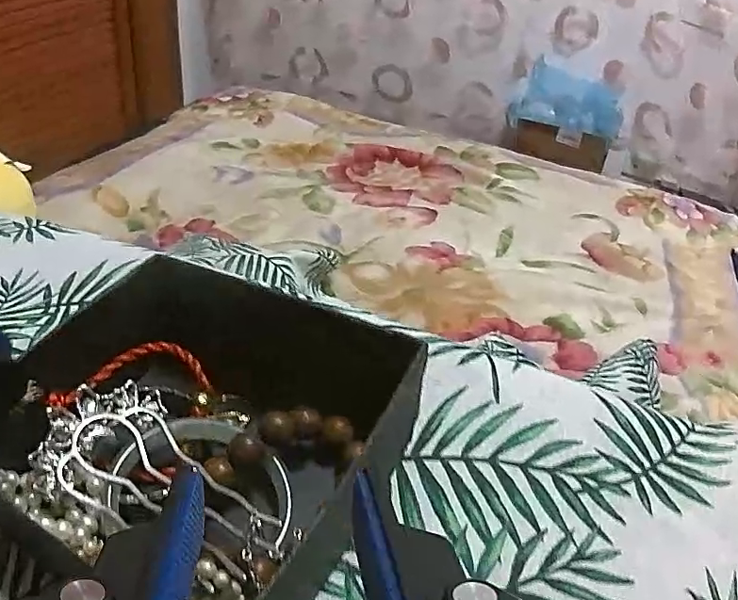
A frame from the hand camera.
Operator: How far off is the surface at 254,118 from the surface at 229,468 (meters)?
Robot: I'd say 1.225 meters.
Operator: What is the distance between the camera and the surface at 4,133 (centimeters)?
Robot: Looks like 93.1 centimeters.
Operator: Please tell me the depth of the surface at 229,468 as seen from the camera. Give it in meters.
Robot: It's about 0.196 meters away.
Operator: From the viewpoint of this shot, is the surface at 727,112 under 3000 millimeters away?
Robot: Yes.
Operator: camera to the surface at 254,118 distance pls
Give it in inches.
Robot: I'd estimate 51.1 inches.
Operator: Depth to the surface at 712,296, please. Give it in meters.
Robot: About 0.908 meters from the camera.
